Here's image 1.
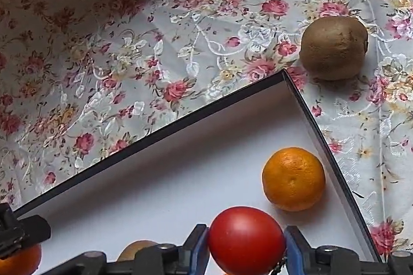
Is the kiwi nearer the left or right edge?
right

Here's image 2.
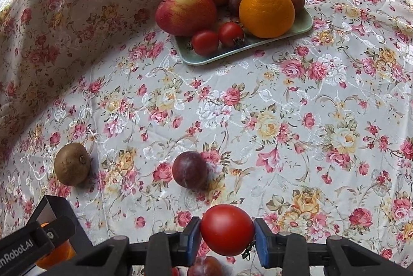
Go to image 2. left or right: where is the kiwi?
left

